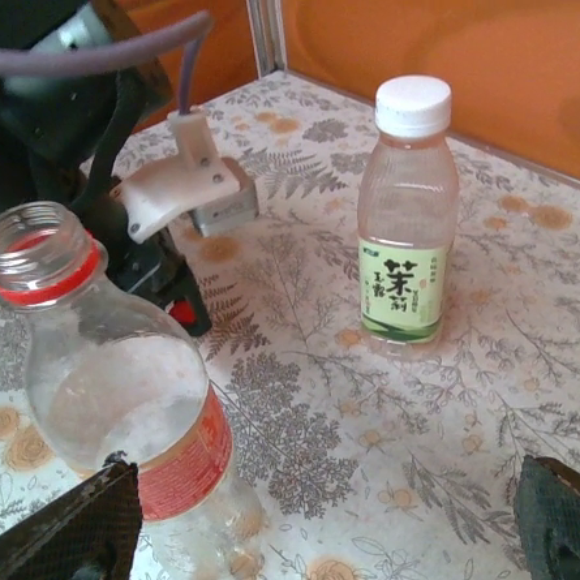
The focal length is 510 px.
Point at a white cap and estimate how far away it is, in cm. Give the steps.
Pixel: (413, 102)
Edges: (376, 106), (450, 106)
Span in the image = 450 - 376 = 74 px
Real span ≈ 3.8 cm
Distance = focal length · real span / span in the image = 510 · 3.8 / 74 = 26.2 cm
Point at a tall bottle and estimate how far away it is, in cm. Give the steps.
Pixel: (408, 217)
Edges: (357, 214), (456, 218)
Span in the image = √((456 - 357)² + (218 - 214)²) = 99 px
Real span ≈ 5.9 cm
Distance = focal length · real span / span in the image = 510 · 5.9 / 99 = 30.4 cm
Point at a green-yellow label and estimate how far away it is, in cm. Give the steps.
Pixel: (402, 279)
Edges: (362, 289), (442, 296)
Span in the image = √((442 - 362)² + (296 - 289)²) = 80 px
Real span ≈ 5.4 cm
Distance = focal length · real span / span in the image = 510 · 5.4 / 80 = 34.4 cm
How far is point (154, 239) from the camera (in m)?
0.292
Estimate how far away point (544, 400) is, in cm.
36.1
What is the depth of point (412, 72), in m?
0.666
